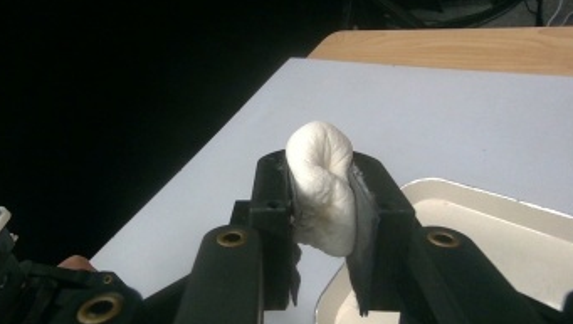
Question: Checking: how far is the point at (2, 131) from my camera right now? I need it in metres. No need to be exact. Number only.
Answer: 0.78

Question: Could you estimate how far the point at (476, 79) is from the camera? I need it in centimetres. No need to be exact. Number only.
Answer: 36

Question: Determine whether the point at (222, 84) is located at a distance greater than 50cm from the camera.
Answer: Yes

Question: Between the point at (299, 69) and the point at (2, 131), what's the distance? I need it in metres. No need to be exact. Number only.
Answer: 0.68

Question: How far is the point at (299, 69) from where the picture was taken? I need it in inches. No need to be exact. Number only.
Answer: 22

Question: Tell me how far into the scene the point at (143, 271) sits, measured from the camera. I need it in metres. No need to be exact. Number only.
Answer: 0.41

